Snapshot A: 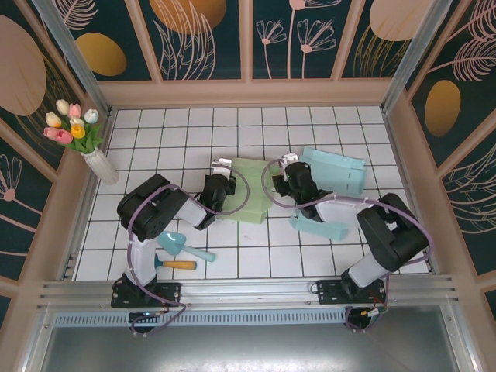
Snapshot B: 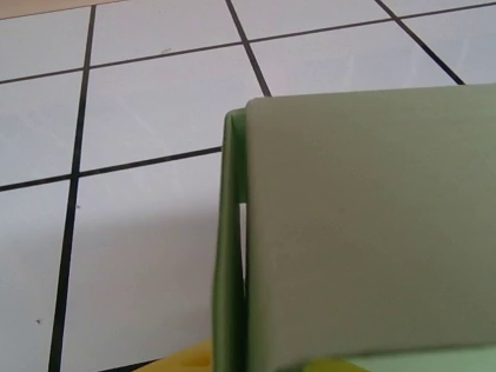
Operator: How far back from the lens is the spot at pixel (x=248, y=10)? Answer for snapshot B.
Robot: About 328 mm from the camera.
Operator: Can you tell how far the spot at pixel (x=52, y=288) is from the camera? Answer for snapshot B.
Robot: About 168 mm.
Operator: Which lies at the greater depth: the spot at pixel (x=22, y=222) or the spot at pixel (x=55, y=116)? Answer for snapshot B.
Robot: The spot at pixel (x=55, y=116) is further away.
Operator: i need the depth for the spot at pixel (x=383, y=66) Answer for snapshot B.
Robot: 262 mm from the camera.
